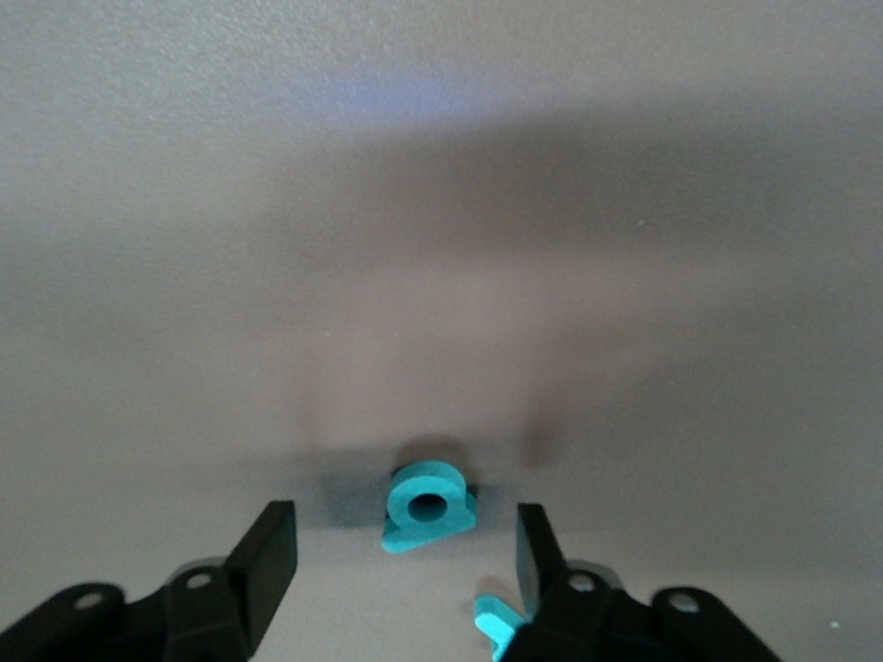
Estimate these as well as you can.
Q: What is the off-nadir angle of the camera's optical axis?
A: roughly 23°
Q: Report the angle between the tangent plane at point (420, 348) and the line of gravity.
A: roughly 90°
